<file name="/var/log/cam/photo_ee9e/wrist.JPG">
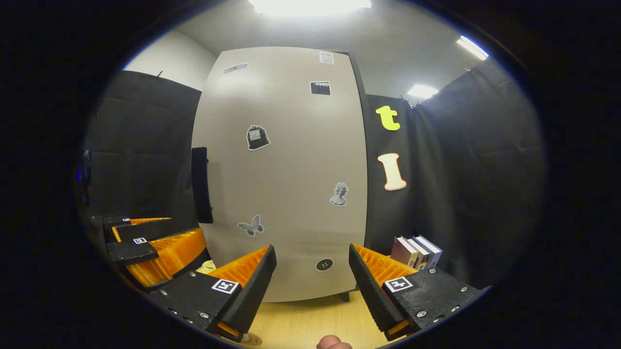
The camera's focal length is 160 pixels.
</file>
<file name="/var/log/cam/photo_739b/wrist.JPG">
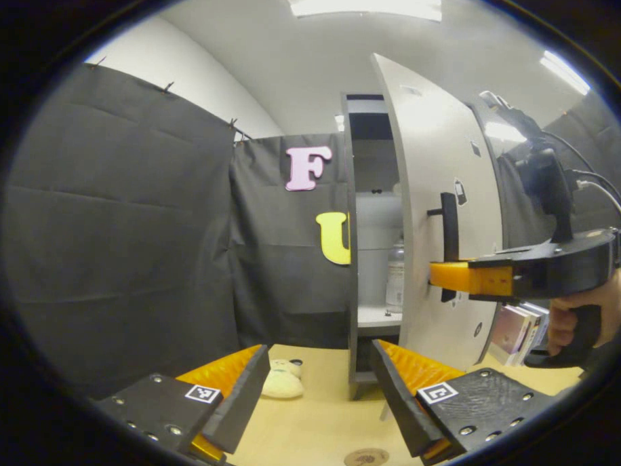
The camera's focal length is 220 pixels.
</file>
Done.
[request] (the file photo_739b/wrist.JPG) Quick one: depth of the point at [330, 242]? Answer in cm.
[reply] About 119.6 centimetres.
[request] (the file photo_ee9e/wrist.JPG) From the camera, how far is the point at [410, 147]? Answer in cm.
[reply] Its depth is about 93.6 centimetres.
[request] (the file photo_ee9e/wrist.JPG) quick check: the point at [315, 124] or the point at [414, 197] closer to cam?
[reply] That would be the point at [315, 124].
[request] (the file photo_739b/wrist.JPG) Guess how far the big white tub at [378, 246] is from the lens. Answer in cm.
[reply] It's about 75.1 centimetres away.
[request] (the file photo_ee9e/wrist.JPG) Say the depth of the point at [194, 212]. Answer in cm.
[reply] Its depth is about 61.7 centimetres.
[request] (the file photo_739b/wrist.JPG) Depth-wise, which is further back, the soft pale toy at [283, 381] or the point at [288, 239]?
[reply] The point at [288, 239], by depth.
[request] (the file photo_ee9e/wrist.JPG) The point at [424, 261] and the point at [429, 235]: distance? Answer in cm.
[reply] I get 55.2 centimetres.
